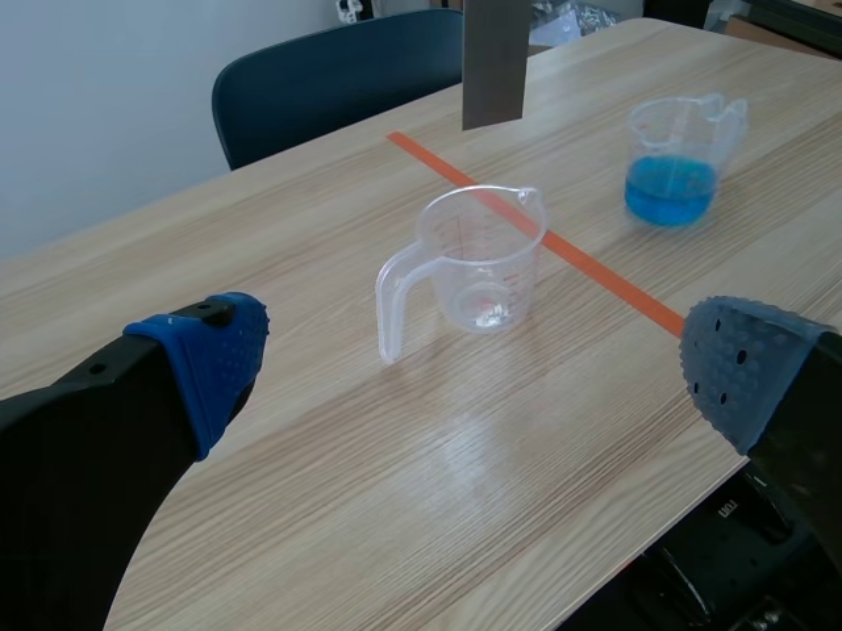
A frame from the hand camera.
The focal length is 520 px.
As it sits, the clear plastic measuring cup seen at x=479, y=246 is 9 cm tall.
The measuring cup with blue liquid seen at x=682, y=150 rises 8 cm from the work surface.
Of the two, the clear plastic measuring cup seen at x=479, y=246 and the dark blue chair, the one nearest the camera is the clear plastic measuring cup.
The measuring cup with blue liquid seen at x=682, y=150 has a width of 8 cm.
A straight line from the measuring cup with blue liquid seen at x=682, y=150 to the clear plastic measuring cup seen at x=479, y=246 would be 19 cm long.
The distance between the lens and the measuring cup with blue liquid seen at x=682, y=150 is 44 cm.
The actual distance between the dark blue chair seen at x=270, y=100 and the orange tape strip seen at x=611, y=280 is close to 55 cm.
